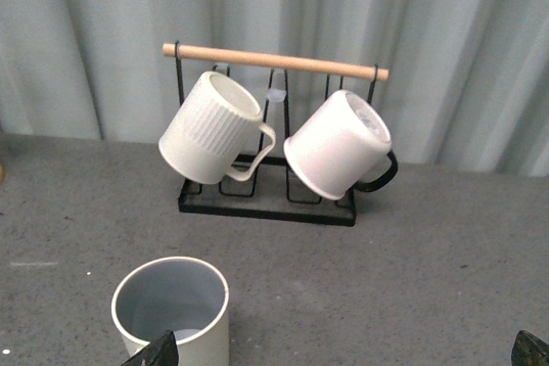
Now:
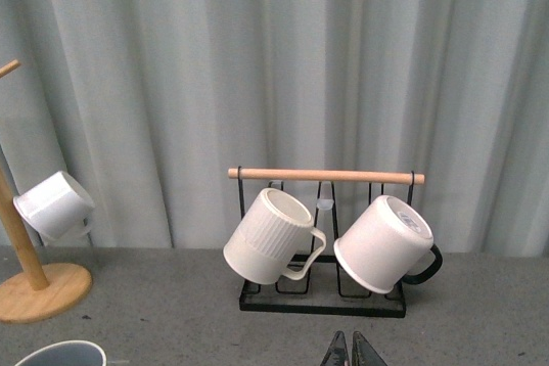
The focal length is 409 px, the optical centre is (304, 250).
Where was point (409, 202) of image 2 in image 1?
[369, 101]
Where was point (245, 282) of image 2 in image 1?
[186, 181]
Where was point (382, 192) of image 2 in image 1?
[341, 87]
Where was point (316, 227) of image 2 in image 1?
[265, 122]
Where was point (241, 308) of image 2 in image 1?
[181, 209]
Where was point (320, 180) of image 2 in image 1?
[272, 67]
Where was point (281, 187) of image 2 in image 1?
[227, 73]
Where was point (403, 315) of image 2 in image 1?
[352, 224]
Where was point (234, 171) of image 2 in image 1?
[170, 47]
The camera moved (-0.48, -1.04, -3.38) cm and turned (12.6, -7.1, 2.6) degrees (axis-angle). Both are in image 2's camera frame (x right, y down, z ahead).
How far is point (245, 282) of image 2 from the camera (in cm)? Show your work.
In image 1: (186, 181)
Lens distortion: small
Without the rotation = (186, 181) rotated by (-12.6, 7.1, -2.6) degrees = (240, 276)
Parallax in y = 276 - 282 = -6 px, too small to triangulate
Depth ~ 58.9 cm
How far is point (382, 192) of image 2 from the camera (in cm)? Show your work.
In image 1: (341, 87)
Lens distortion: small
Without the rotation = (341, 87) rotated by (-12.6, 7.1, -2.6) degrees = (384, 180)
Parallax in y = 180 - 192 = -12 px
Pixels from centre = 180 - 250 = -70 px
Depth = (focal length * move down - pixels from centre * move ahead) / parallax = (409 * (-1.04) - (-70) * (-3.38)) / (-12) = (-425.36 - 236.6) / (-12) = -661.96 / (-12) = 55.2 cm
